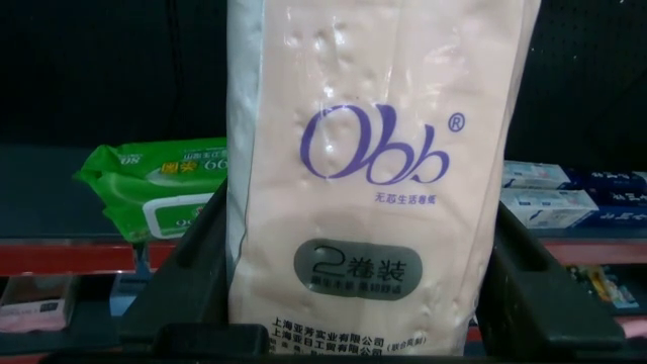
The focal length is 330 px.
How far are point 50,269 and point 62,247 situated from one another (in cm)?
3.5

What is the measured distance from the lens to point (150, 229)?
1.122 feet

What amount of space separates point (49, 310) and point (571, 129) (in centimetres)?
115.6

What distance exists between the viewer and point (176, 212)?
12.88 inches

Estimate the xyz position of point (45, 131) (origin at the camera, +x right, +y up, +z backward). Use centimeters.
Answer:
(-38.6, 7.1, -46.0)

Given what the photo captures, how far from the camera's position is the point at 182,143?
35.0 centimetres

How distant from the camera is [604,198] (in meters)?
0.512

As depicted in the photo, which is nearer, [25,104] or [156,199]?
[156,199]

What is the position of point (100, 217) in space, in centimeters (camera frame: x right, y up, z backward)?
(-26.1, -4.1, -38.8)

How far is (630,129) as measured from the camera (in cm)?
76.2

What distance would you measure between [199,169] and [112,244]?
0.493ft

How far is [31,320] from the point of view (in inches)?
25.28

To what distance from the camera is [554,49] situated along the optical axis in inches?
23.40

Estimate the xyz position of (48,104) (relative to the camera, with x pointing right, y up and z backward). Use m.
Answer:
(-0.410, 0.117, -0.493)

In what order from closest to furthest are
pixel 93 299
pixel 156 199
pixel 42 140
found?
pixel 156 199 < pixel 42 140 < pixel 93 299

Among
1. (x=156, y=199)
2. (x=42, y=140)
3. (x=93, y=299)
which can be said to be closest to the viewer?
(x=156, y=199)

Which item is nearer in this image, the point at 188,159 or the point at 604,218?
the point at 188,159

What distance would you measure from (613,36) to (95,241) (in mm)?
875

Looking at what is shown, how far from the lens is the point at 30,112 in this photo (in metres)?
0.478

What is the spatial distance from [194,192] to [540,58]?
0.641 meters

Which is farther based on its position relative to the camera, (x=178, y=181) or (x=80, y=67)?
(x=80, y=67)

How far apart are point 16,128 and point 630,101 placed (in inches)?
43.75

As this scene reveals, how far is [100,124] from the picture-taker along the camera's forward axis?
48.8 cm
